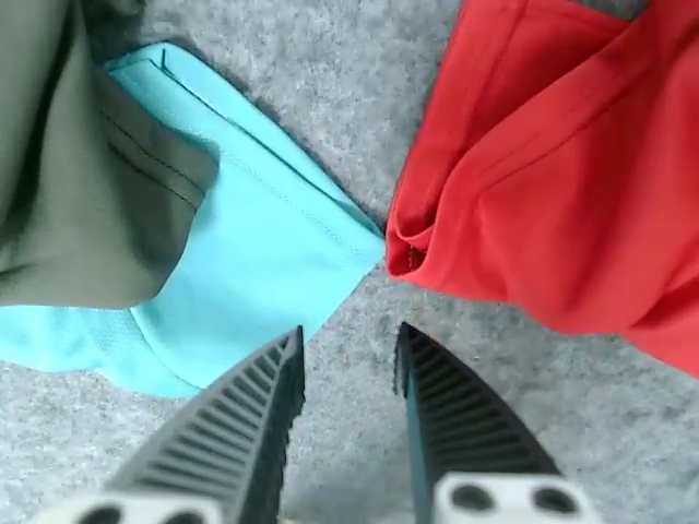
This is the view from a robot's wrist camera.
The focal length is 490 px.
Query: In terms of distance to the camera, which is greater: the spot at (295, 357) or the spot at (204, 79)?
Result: the spot at (204, 79)
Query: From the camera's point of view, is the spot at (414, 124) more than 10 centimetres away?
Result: yes
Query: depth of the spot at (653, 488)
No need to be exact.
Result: 27 centimetres
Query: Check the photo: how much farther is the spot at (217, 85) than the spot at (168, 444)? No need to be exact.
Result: 8 centimetres
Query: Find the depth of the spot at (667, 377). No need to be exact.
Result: 23 centimetres
